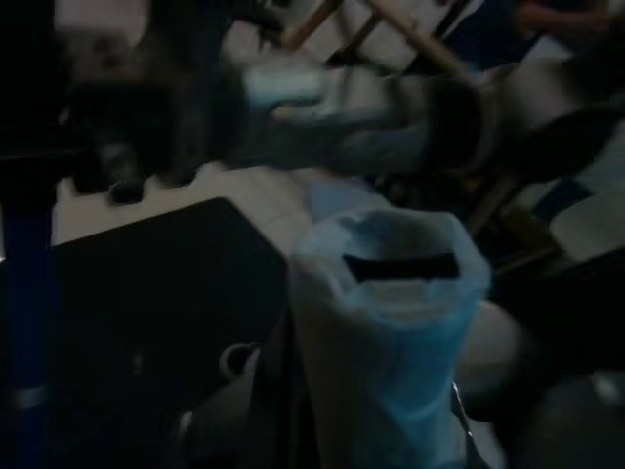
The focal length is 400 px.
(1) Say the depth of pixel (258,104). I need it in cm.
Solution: 20.8 centimeters.
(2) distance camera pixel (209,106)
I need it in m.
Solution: 0.209 meters.
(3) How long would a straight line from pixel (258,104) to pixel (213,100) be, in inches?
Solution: 1.0 inches.
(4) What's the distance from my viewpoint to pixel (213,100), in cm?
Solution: 20.8 centimeters.
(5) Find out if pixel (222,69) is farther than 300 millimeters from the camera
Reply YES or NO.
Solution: NO.
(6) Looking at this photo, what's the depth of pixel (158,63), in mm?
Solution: 207 millimeters.
